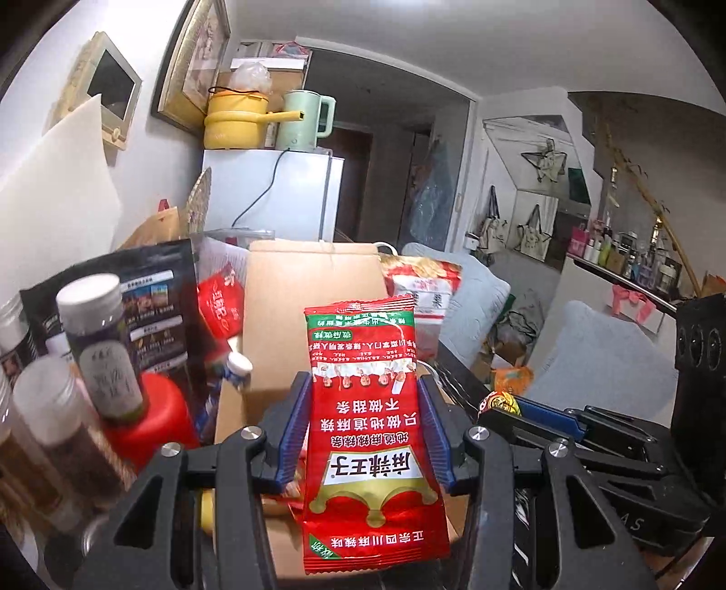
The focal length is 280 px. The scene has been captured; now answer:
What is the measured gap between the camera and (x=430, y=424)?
0.302 ft

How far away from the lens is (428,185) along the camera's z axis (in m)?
2.075

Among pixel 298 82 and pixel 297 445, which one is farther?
pixel 298 82

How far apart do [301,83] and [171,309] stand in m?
1.080

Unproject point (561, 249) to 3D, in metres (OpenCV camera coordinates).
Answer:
(1.937, -0.560, 2.152)

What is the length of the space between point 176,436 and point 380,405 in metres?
0.210

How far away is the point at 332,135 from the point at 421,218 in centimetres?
212.5

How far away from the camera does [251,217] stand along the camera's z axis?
2.897 ft

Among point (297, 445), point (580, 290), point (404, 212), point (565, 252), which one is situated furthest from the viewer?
point (404, 212)

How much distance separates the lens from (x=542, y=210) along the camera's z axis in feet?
6.915

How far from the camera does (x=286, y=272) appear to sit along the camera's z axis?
16.77 inches

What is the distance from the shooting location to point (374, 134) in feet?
10.985

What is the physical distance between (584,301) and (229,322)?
1802 millimetres

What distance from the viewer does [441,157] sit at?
2002 mm

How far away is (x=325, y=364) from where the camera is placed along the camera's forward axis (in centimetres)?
12.1

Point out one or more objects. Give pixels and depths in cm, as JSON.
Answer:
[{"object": "red snack packet", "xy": [370, 436], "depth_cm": 10.3}]

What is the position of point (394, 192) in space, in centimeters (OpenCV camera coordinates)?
(39.7, -137.6, 312.7)

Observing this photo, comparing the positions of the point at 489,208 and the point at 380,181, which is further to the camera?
the point at 380,181
